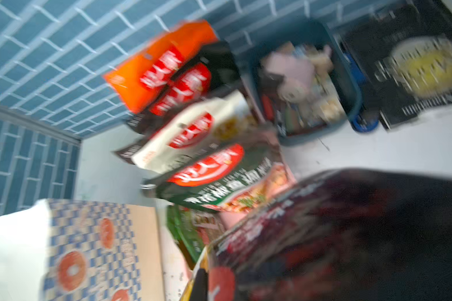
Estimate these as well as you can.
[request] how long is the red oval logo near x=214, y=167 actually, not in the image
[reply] 4.0 inches
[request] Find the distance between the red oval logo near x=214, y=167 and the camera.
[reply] 10.4 inches
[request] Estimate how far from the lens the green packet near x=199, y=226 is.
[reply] 14.8 inches
